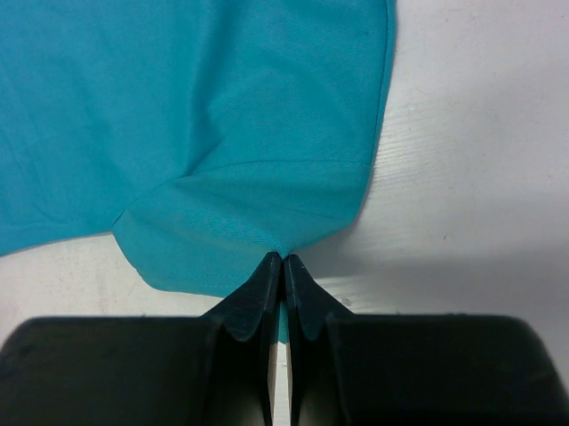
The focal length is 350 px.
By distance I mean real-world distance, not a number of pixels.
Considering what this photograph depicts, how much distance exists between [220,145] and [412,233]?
0.126 m

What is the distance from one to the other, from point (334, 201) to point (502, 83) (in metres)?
0.099

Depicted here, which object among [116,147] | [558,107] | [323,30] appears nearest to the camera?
[558,107]

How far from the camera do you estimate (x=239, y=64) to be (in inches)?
8.42

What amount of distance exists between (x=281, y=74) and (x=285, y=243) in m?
0.099

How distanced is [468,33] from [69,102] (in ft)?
0.891

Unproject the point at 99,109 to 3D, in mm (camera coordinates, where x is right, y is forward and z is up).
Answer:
(-135, 255, 75)

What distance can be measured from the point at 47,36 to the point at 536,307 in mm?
365

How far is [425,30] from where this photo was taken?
176 mm

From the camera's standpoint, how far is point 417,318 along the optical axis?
0.033 m

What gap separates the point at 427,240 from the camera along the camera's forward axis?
7.13 inches

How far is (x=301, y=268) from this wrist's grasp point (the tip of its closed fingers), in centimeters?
3.0

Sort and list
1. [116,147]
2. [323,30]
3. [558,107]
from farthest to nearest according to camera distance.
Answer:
[116,147] > [323,30] > [558,107]

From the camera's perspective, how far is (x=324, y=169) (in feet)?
0.641

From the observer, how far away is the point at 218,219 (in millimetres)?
204

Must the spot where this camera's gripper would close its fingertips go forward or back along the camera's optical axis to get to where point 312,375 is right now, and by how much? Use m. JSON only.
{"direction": "back", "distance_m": 0.098}

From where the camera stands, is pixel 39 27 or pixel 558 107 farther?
pixel 39 27

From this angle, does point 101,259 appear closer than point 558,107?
No

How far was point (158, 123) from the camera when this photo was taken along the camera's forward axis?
23.7 cm

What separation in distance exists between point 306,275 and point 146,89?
0.194m

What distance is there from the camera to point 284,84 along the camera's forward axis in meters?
0.205

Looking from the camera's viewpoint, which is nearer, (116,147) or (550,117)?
(550,117)

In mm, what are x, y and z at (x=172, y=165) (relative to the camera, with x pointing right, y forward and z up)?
(-73, 231, 31)

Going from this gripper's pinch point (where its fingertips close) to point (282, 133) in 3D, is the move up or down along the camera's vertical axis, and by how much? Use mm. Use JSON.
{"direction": "up", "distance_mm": 65}

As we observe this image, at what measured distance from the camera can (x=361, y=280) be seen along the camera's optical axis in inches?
7.66

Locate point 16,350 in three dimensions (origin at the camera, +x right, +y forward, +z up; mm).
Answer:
(-24, 32, -13)

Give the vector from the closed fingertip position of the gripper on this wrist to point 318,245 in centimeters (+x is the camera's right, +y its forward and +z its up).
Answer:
(2.4, 5.4, -0.1)
